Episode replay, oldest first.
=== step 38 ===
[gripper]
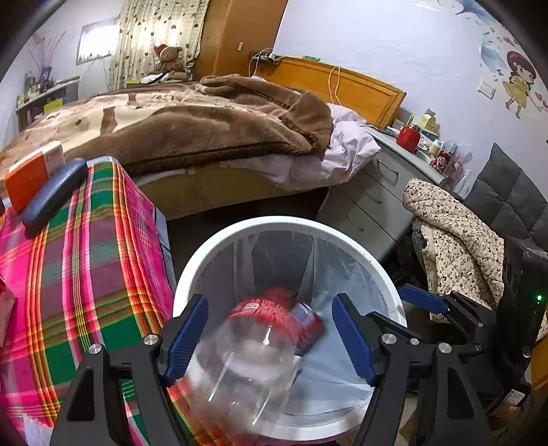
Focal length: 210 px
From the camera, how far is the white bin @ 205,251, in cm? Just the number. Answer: 19.9
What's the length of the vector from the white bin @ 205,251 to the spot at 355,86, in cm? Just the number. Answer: 127.9
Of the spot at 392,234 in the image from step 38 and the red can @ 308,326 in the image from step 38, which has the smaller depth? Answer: red can @ 308,326 in the image from step 38
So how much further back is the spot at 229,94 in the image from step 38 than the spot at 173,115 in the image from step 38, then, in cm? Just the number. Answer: 52.4
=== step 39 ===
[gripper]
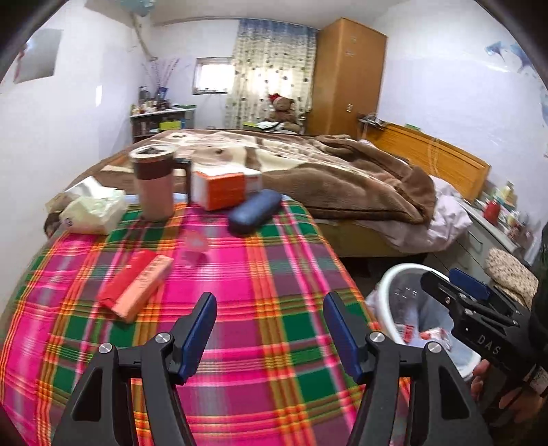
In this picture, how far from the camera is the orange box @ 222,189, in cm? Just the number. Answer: 39.1
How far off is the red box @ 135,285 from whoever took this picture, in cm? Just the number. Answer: 21.8
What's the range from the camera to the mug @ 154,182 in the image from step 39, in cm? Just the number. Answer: 31.3
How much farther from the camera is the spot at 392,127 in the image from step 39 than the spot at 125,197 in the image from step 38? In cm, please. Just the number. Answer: 122.5
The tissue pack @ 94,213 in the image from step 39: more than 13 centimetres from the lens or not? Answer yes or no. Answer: yes
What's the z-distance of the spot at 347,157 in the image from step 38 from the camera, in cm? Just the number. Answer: 64.1
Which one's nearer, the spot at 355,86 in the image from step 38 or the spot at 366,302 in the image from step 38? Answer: spot at 366,302 in the image from step 38
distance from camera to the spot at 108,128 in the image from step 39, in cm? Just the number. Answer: 133.0
